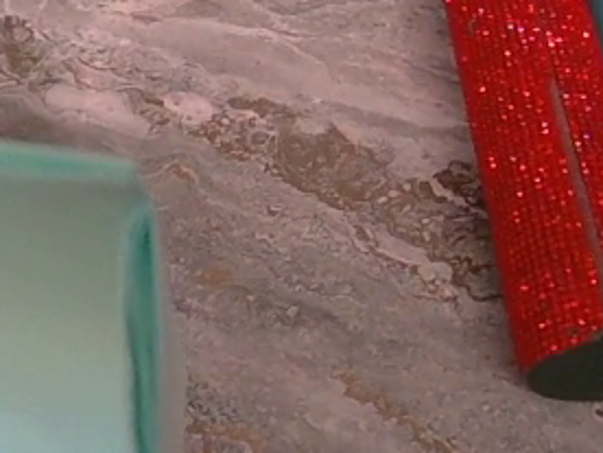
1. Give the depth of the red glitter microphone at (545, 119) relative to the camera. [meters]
0.231 m
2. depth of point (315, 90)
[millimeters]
284 mm
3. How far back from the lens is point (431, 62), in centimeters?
29.5 cm
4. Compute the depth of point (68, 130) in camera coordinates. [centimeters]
26.8 cm
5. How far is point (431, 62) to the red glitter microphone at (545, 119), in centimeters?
7.3 cm
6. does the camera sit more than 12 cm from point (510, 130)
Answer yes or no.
yes
